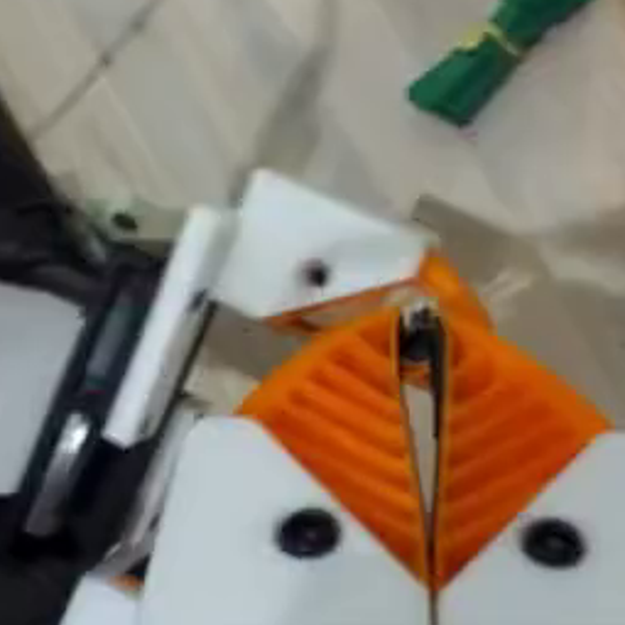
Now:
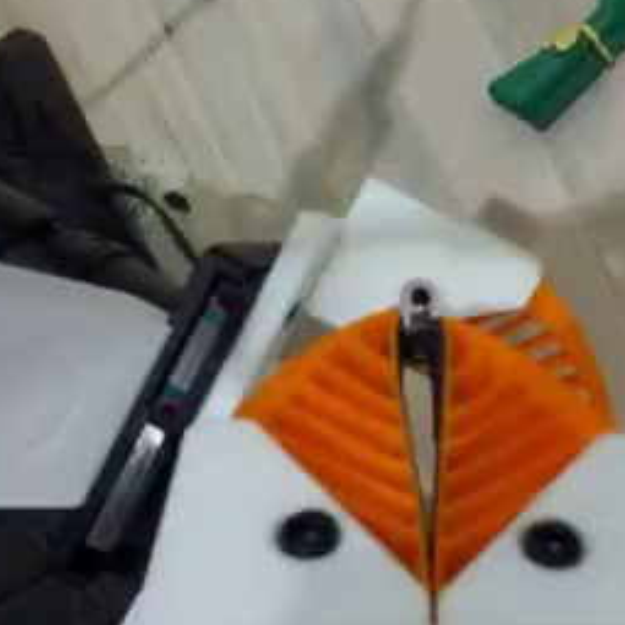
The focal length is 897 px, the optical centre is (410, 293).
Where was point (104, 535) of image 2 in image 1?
[39, 522]
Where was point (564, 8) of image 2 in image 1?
[472, 10]
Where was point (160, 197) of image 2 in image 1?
[107, 218]
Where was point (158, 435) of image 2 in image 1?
[84, 423]
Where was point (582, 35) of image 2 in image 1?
[486, 34]
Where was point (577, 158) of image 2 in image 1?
[497, 151]
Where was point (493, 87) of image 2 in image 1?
[412, 90]
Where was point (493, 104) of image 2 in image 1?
[414, 106]
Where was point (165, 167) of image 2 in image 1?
[111, 191]
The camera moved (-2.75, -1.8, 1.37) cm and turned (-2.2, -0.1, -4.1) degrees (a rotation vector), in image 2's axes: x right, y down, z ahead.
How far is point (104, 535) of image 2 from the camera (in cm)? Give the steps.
Same point in image 1: (39, 522)
Lens distortion: small
Corrected for the turn = (39, 522) rotated by (2.2, 0.1, 4.1) degrees = (30, 459)
Parallax in y = 459 − 535 = -76 px
Pixels from centre = 459 − 293 = 166 px
Depth = (focal length × move down − pixels from centre × move ahead) ÷ parallax = (897 × (-1.8) − 166 × 1.37) ÷ (-76) = (-1614.6 − 227.42) ÷ (-76) = -1842.02 ÷ (-76) = 24.2 cm
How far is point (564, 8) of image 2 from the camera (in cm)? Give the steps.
Same point in image 1: (472, 10)
Lens distortion: small
Corrected for the turn = (472, 10) rotated by (2.2, 0.1, 4.1) degrees = (496, -23)
Parallax in x = 496 − 564 = -68 px
Pixels from centre = 496 − 410 = 86 px
Depth = (focal length × move right − pixels from centre × move ahead) ÷ parallax = (897 × (-2.75) − 86 × 1.37) ÷ (-68) = (-2466.75 − 117.82) ÷ (-68) = -2584.57 ÷ (-68) = 38.0 cm
